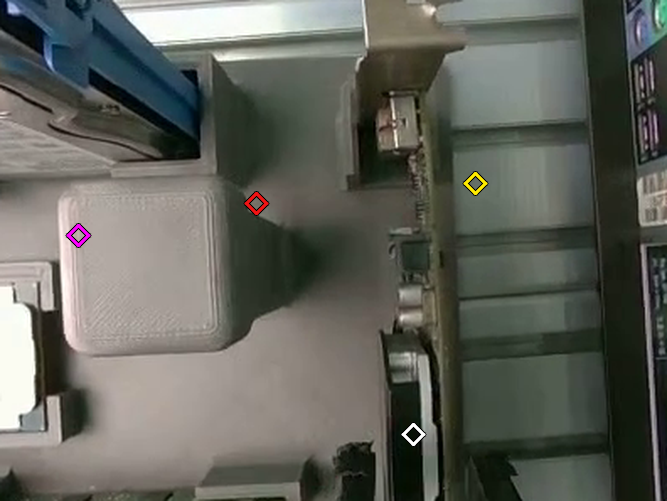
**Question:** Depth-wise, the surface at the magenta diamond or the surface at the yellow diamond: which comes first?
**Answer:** the surface at the magenta diamond

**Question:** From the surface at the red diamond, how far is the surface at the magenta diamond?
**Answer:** 142 millimetres

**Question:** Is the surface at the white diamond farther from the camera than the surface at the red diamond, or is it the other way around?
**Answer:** the surface at the red diamond

